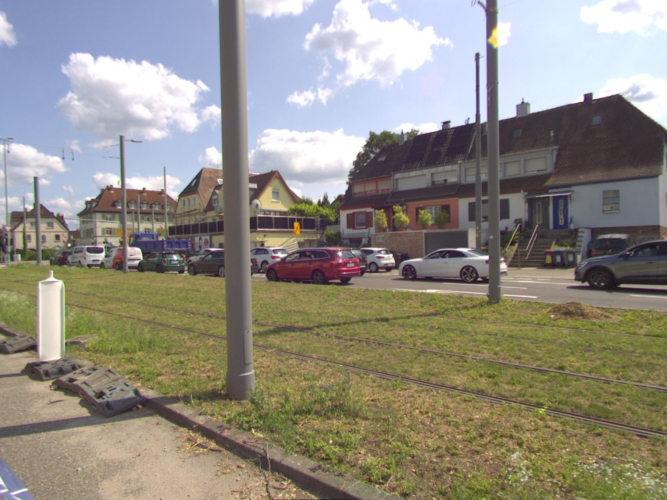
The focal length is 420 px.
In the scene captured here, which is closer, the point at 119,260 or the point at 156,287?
the point at 156,287

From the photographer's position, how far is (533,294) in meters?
12.9

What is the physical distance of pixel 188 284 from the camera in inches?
734

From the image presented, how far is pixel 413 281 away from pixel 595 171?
52.6ft

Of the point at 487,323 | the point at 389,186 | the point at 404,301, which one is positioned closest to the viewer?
the point at 487,323

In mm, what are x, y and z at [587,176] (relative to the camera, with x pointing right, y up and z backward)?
(15407, 4359, -25999)

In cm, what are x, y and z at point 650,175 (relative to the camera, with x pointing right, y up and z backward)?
(1753, 401, -2382)

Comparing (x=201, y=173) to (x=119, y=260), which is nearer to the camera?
(x=119, y=260)

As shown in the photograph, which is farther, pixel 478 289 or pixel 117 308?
pixel 478 289

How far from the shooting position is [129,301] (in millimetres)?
13476

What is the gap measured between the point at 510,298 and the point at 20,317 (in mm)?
11813

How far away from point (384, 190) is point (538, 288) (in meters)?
23.2

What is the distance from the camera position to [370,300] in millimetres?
12290

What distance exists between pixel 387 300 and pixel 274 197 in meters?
38.4

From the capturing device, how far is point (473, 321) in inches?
353

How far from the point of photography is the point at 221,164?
423 cm

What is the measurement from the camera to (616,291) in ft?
41.9

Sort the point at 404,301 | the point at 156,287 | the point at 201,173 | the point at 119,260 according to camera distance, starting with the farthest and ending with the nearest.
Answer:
the point at 201,173
the point at 119,260
the point at 156,287
the point at 404,301

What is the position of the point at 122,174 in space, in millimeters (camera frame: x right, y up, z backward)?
(-13424, 4667, -25916)

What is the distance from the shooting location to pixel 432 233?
87.9ft

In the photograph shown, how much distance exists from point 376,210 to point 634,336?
28.6 metres

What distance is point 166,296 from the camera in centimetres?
1480

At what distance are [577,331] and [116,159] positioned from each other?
26546mm
